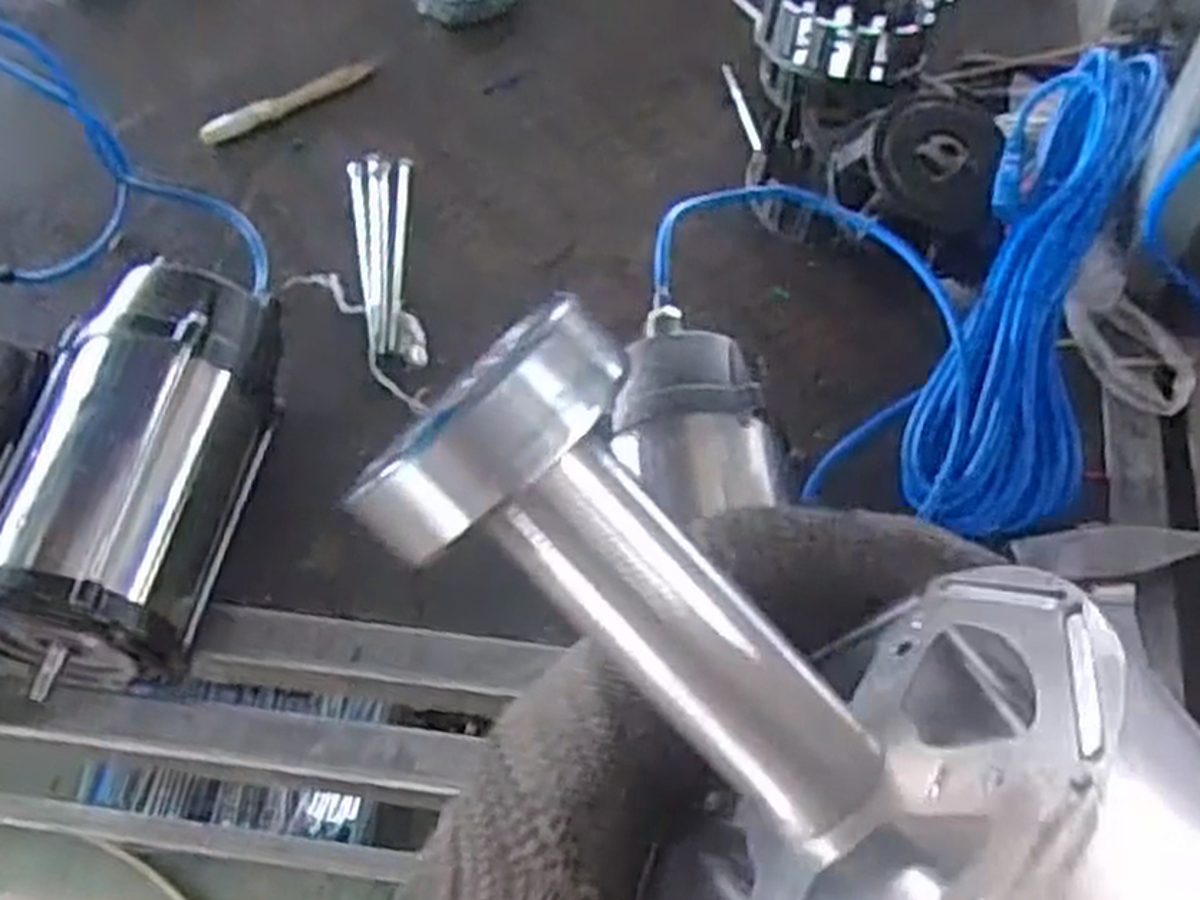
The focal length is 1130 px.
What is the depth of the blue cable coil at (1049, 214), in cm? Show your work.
Edge pixels: (1087, 51), (980, 540)
Physical size ≈ 33.9 cm
Apparent size = √((1087 - 980)² + (540 - 51)²) = 501 px
Depth = focal length · physical size / apparent size = 1130 · 33.9 / 501 = 76.5 cm
